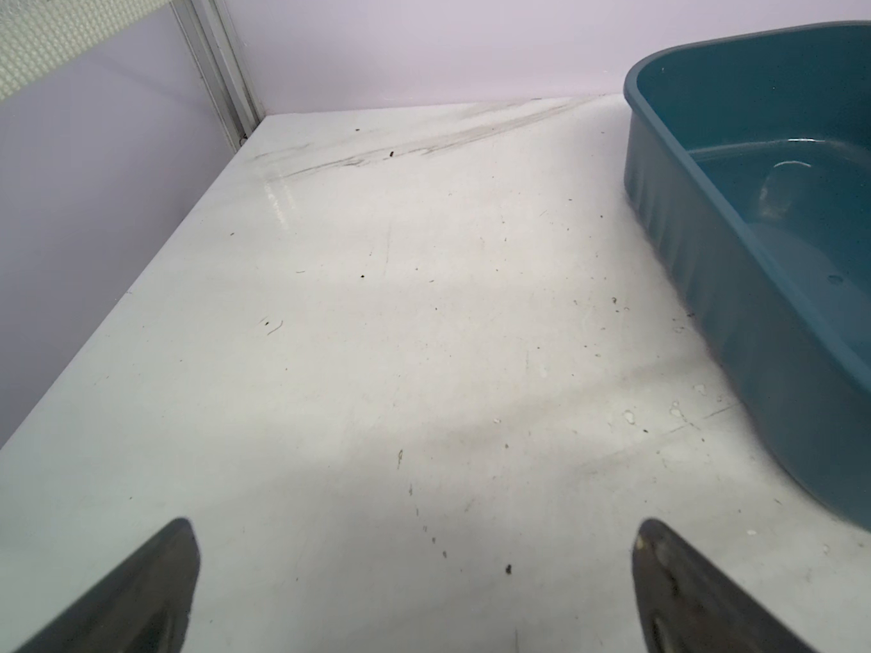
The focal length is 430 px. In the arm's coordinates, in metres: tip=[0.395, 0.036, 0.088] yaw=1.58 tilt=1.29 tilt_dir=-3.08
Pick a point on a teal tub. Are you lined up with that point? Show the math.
Teal tub: pixel (748, 348)
Going straight down, the gripper lands at: (446, 632)
Offset right in the image ≈ 0.118 m
Offset up in the image ≈ 0.068 m
Image right, in the arm's axes = (cos(yaw), sin(yaw)) = (cos(1.58), sin(1.58)) = (-0.009, 1.000)
Image up, in the arm's axes = (-sin(yaw), cos(yaw)) = (-1.000, -0.009)
Move = offset right × image right + offset up × image up = 0.118 × (-0.009, 1.000) + 0.068 × (-1.000, -0.009) = (-0.069, 0.117) m
Target = tip + move = (0.395, 0.036) + (-0.069, 0.117) = (0.326, 0.153) m
Length of the move = √((-0.069)² + 0.117²) = 0.136 m
Lined up (within 0.02 m)? 0.136 ≥ 0.02, so no
